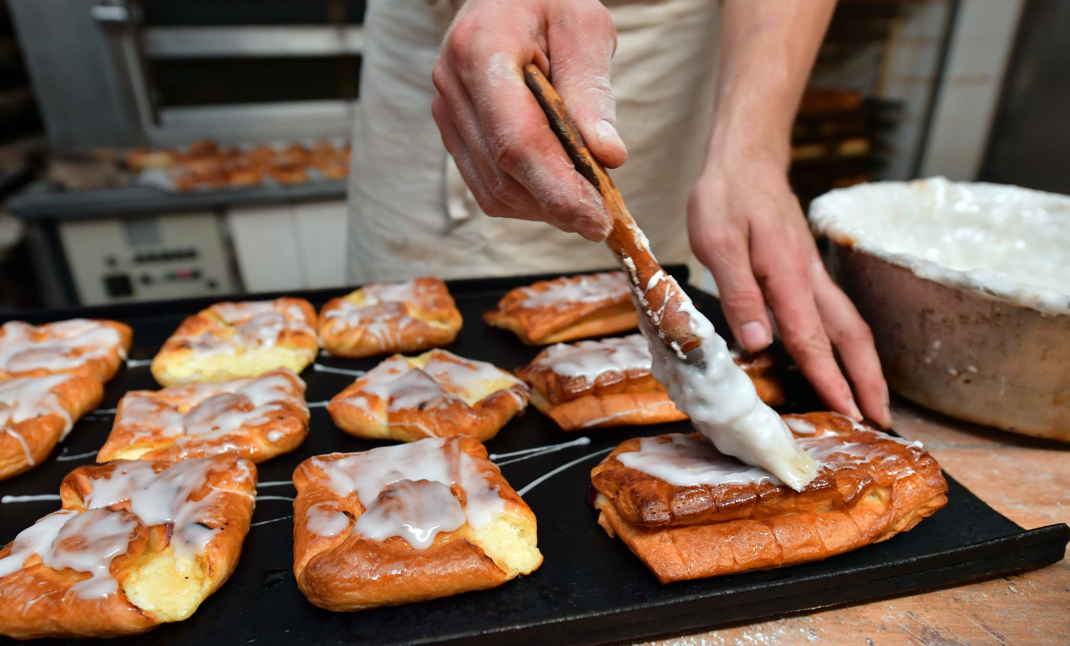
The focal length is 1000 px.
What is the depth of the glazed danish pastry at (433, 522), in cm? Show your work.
Edges: (294, 553), (535, 516)
True size: about 11.6 cm
Size in the image = sqrt((535 - 294)^2 + (553 - 516)^2) = 244 px
Distance = focal length * true size / size in the image = 1000 * 11.6 / 244 = 47.5 cm
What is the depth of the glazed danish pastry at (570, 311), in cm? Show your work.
Edges: (485, 321), (631, 297)
True size: about 10.0 cm
Size in the image = sqrt((631 - 485)^2 + (321 - 297)^2) = 148 px
Distance = focal length * true size / size in the image = 1000 * 10.0 / 148 = 67.6 cm
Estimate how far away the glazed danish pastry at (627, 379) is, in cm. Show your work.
Edges: (531, 390), (771, 364)
True size: about 13.9 cm
Size in the image = sqrt((771 - 531)^2 + (390 - 364)^2) = 241 px
Distance = focal length * true size / size in the image = 1000 * 13.9 / 241 = 57.7 cm
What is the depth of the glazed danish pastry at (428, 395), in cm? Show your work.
Edges: (331, 399), (528, 399)
True size: about 11.2 cm
Size in the image = 528 - 331 = 197 px
Distance = focal length * true size / size in the image = 1000 * 11.2 / 197 = 56.9 cm
